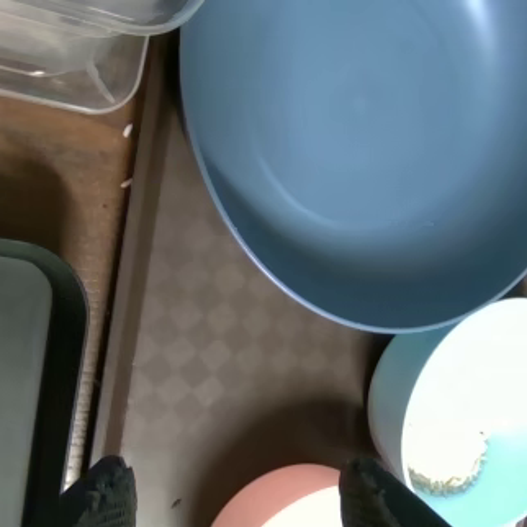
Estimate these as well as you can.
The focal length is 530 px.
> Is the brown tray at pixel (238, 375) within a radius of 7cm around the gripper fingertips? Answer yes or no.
no
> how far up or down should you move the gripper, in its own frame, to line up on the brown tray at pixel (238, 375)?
down by 7.3cm
